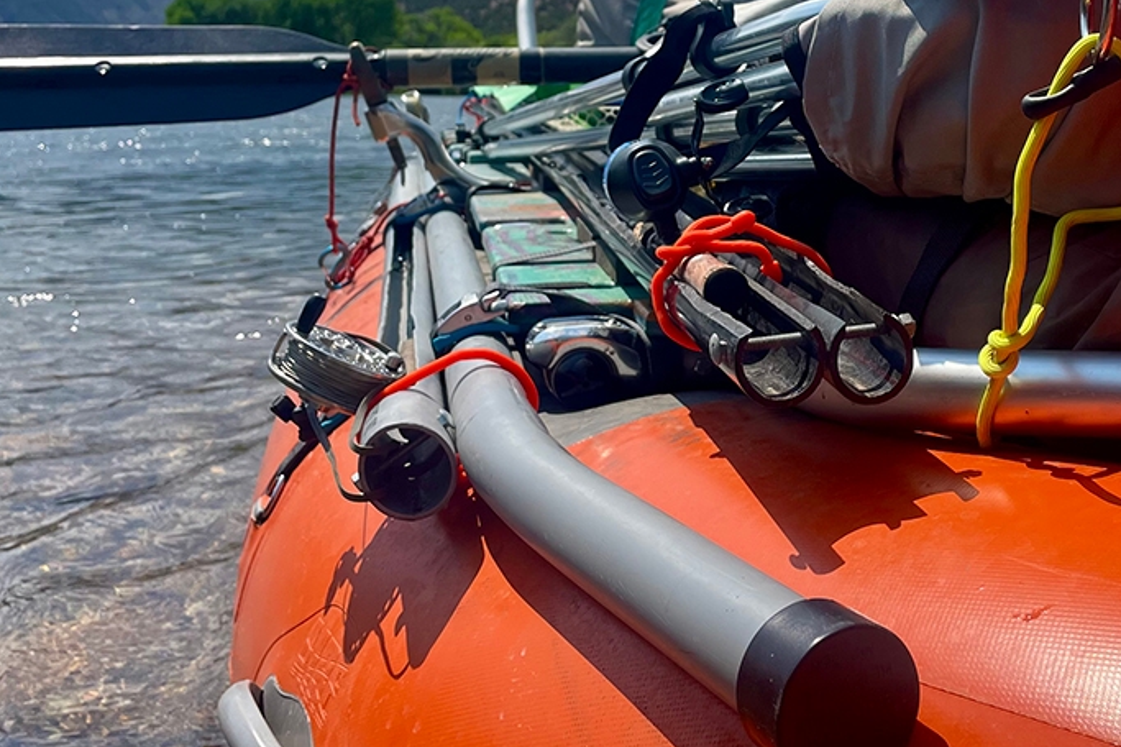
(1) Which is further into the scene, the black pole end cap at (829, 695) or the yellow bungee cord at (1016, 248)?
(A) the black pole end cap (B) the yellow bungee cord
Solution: B
